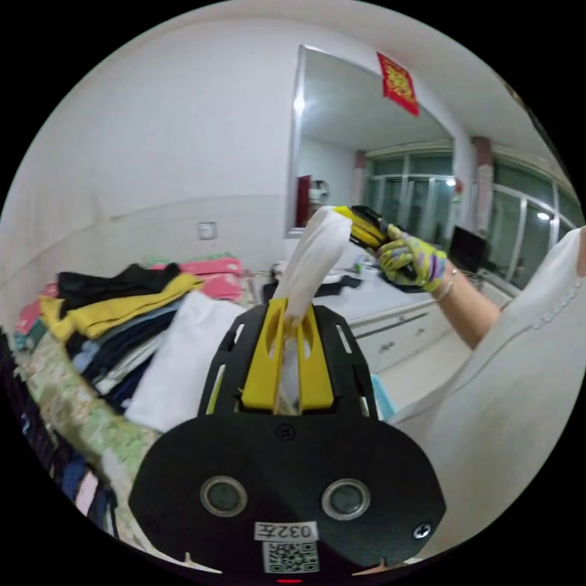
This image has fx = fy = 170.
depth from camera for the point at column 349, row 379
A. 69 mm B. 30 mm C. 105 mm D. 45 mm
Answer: A
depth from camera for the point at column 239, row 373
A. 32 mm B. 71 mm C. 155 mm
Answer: B
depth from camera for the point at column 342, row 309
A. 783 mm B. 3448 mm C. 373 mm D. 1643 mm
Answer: A
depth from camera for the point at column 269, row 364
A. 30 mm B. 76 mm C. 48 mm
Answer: B
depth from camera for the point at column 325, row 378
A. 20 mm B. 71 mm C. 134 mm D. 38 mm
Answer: B
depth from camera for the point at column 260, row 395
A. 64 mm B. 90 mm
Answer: A
